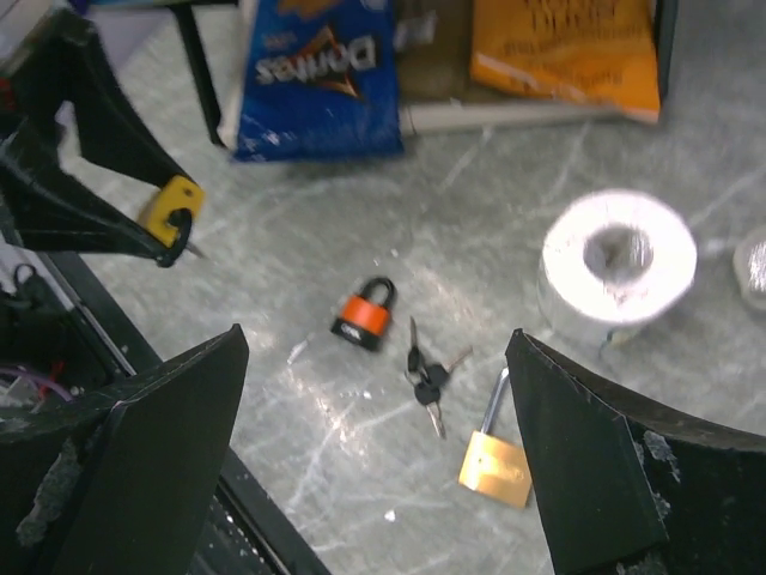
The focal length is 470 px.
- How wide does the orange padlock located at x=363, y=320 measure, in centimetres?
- Maybe 4.4 centimetres.
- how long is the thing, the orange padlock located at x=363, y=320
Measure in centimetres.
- Estimated 7.4 centimetres.
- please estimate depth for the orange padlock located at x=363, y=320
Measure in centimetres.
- Close to 44.3 centimetres.
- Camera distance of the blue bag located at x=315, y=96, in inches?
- About 19.0 inches from the camera.
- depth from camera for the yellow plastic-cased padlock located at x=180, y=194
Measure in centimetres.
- It's 30.2 centimetres away.
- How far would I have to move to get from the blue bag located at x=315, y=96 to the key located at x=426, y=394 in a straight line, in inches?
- I get 12.5 inches.
